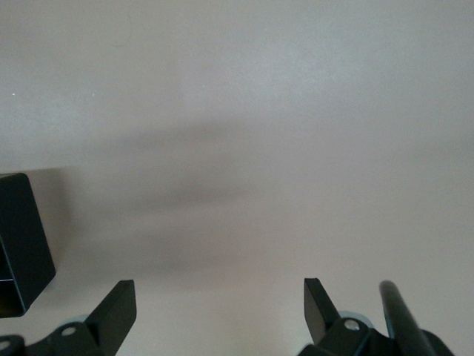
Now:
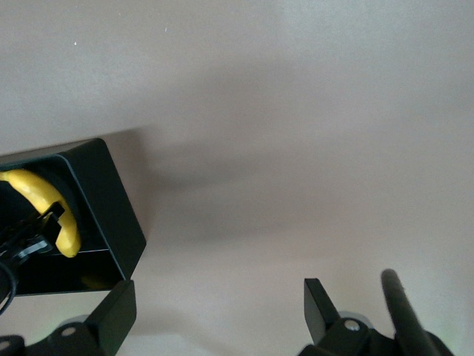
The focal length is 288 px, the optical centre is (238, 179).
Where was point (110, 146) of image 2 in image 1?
[32, 181]
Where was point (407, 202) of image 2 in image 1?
[282, 246]
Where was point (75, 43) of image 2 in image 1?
[13, 93]
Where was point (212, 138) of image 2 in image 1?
[125, 182]
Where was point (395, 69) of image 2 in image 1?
[266, 143]
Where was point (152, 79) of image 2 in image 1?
[78, 130]
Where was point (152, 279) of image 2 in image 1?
[58, 313]
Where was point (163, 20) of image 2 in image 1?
[92, 87]
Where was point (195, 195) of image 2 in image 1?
[106, 231]
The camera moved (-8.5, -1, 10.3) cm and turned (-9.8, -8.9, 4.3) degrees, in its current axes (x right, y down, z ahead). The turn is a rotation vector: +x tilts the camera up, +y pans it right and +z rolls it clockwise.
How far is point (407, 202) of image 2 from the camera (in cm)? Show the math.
Match in image 1: (282, 246)
Lens distortion: small
With the camera's turn undone = (282, 246) rotated by (9.8, 8.9, -4.3) degrees = (331, 192)
Shift in x = 331 - 407 = -76 px
Pixels from centre = 331 - 238 = 93 px
Depth = (focal length * move right - pixels from centre * move ahead) / shift = (288 * (-8.5) - 93 * 10.3) / (-76) = (-2448 - 957.9) / (-76) = -3405.9 / (-76) = 44.8 cm
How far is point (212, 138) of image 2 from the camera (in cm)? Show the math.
Match in image 1: (125, 182)
Lens distortion: small
With the camera's turn undone = (125, 182) rotated by (9.8, 8.9, -4.3) degrees = (172, 140)
Shift in x = 172 - 212 = -40 px
Pixels from centre = 172 - 238 = -66 px
Depth = (focal length * move right - pixels from centre * move ahead) / shift = (288 * (-8.5) - (-66) * 10.3) / (-40) = (-2448 - (-679.8)) / (-40) = -1768.2 / (-40) = 44.2 cm
